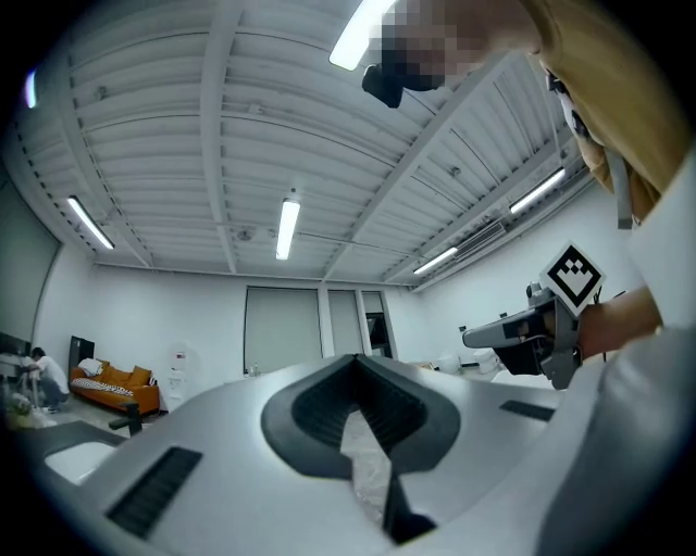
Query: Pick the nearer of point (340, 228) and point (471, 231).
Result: point (340, 228)
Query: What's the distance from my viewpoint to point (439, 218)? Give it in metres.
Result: around 2.61 m
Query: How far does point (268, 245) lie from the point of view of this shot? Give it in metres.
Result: around 2.62 m
